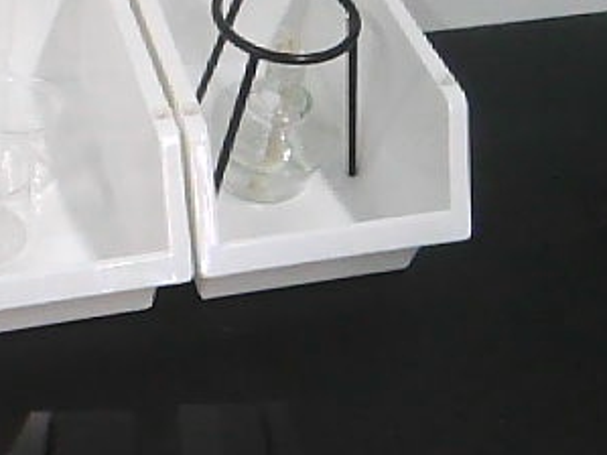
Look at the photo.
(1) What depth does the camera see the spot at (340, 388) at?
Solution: The spot at (340, 388) is at a depth of 54.3 cm.
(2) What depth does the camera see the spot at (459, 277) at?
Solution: The spot at (459, 277) is at a depth of 61.2 cm.
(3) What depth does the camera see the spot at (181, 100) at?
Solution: The spot at (181, 100) is at a depth of 50.5 cm.
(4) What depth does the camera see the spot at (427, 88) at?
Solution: The spot at (427, 88) is at a depth of 55.8 cm.
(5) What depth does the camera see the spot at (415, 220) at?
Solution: The spot at (415, 220) is at a depth of 54.4 cm.
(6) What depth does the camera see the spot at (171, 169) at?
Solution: The spot at (171, 169) is at a depth of 49.1 cm.
